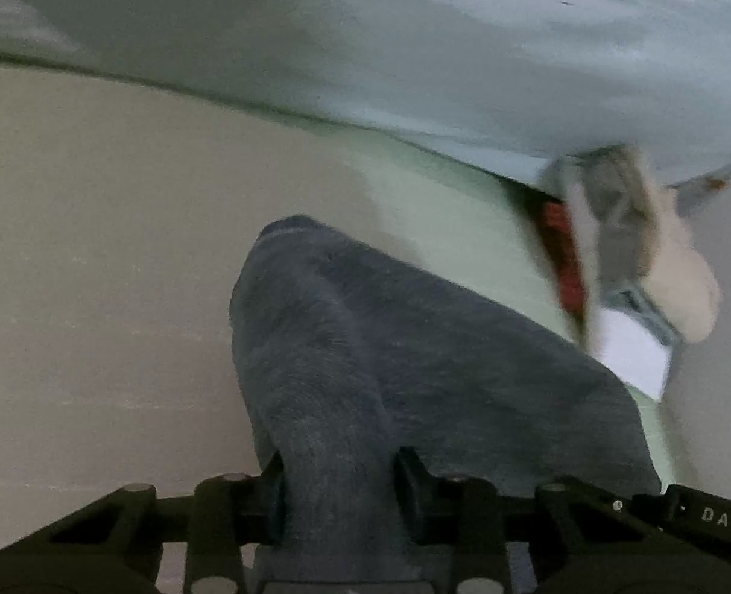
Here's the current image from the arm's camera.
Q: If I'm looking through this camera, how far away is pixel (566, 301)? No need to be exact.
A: approximately 0.60 m
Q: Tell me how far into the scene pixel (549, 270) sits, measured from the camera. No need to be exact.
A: approximately 0.63 m
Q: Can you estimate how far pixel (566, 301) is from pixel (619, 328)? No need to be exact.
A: approximately 0.10 m
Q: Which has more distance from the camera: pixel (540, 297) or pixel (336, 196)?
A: pixel (540, 297)
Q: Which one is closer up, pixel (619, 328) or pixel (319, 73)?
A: pixel (319, 73)
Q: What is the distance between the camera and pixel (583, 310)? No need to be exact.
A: approximately 0.58 m
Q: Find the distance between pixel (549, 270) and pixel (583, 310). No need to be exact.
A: approximately 0.08 m
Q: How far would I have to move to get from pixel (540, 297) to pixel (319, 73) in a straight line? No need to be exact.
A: approximately 0.37 m
